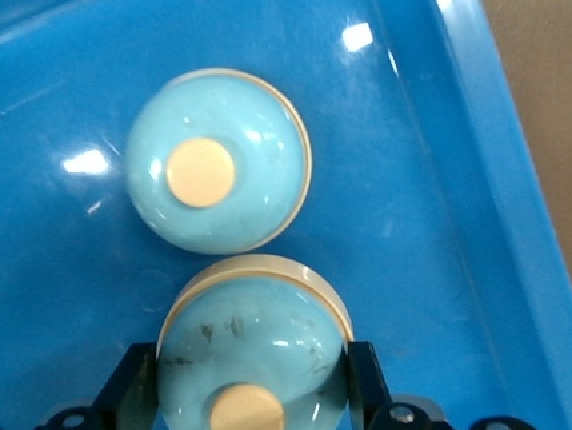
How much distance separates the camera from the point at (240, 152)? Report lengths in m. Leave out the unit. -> 0.152
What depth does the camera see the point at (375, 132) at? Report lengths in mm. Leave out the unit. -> 186
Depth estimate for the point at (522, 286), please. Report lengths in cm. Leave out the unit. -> 16.9
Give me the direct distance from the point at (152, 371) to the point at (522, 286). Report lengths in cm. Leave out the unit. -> 11.9
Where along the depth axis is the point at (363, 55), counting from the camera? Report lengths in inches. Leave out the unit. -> 7.1
